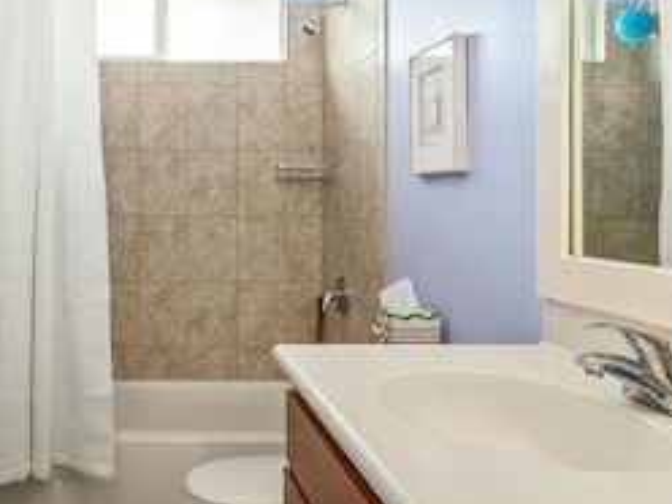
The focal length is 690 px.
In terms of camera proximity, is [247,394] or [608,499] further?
[247,394]

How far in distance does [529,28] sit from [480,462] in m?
0.94

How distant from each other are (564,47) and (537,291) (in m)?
0.44

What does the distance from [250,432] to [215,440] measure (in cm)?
42

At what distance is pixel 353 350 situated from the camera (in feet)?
4.13

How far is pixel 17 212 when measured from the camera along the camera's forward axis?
6.76 ft

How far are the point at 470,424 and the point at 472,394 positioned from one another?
4 cm

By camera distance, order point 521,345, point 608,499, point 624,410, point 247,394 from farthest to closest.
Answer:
point 247,394
point 521,345
point 624,410
point 608,499

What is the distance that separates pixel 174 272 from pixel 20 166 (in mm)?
1027

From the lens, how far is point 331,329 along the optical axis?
9.52 feet

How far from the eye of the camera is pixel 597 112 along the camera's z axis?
1.28m

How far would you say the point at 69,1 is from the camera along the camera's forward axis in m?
2.14

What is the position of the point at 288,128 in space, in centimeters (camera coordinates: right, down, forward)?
(-23, -55, 307)

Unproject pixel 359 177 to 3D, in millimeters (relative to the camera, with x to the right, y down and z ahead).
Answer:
(51, -274, 2587)

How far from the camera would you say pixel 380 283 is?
229 centimetres

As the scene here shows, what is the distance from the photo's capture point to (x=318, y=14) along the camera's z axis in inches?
121

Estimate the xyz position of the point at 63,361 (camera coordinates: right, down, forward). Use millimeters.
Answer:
(-929, 377, 2230)

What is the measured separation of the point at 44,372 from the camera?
2.13 m

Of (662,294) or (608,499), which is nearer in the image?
(608,499)

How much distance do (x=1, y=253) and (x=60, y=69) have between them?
0.65 metres

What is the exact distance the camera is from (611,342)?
1.27 m

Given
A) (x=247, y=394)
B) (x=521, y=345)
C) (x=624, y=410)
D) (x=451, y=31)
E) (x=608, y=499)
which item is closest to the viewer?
(x=608, y=499)

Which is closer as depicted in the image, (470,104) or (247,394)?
(470,104)
